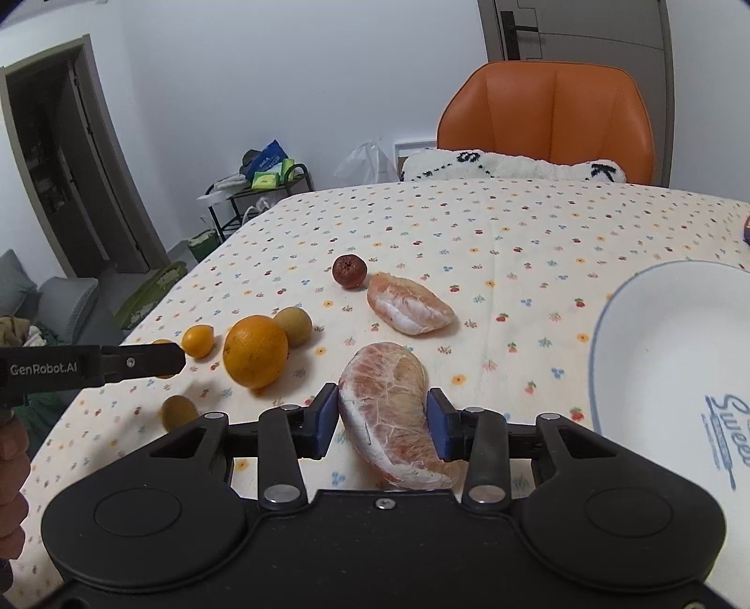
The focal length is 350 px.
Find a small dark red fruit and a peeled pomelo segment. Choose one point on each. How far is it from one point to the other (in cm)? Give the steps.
Small dark red fruit: at (350, 269), depth ≈ 26.0 cm
Peeled pomelo segment: at (384, 383), depth ≈ 13.0 cm
Offset in the image plane ≈ 6.3 cm
Depth offset = 26.0 - 13.0 = 13.0 cm
Distance = √(offset in the image plane² + depth offset²) = √(6.3² + 13.0²) = 14.4 cm
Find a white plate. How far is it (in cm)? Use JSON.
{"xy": [670, 347], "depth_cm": 14.8}
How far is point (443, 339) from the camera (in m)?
0.21
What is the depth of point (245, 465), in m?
0.16
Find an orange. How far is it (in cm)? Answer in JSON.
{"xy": [256, 345], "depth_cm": 18.5}
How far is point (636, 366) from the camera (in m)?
0.14
